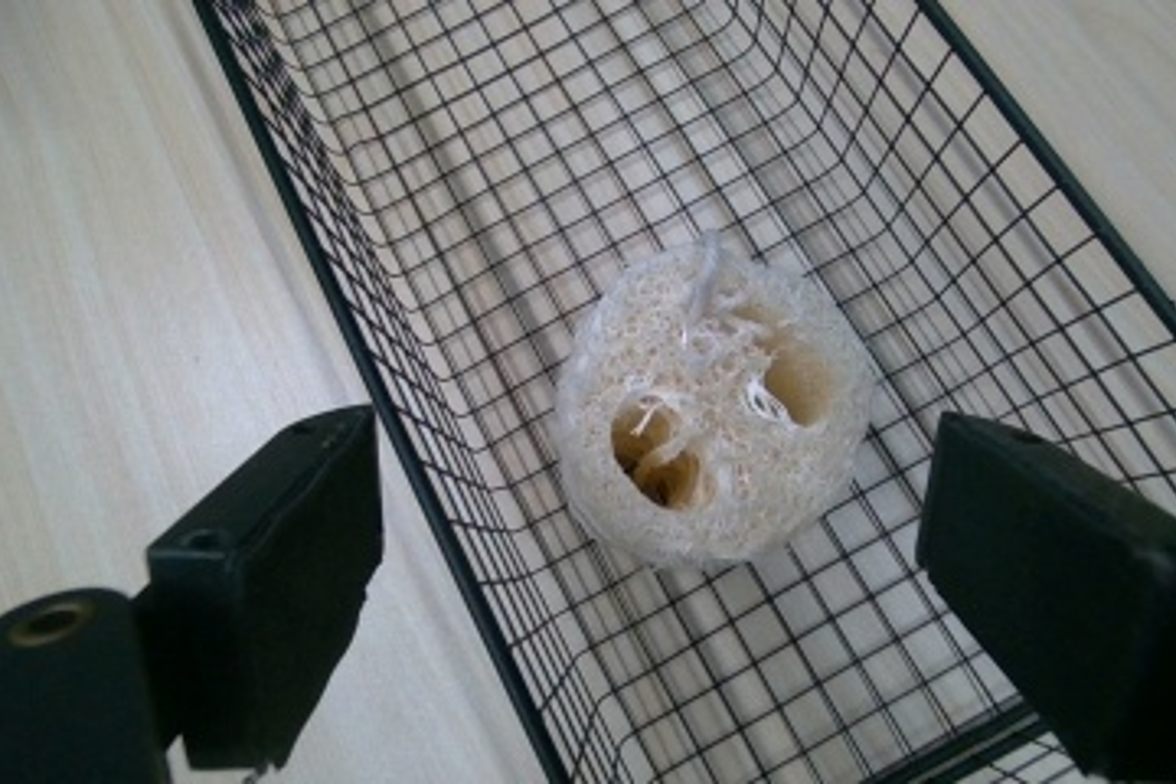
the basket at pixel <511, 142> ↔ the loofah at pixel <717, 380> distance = 14.5 centimeters
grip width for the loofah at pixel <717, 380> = 5.9 centimeters
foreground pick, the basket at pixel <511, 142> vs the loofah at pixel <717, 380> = The loofah
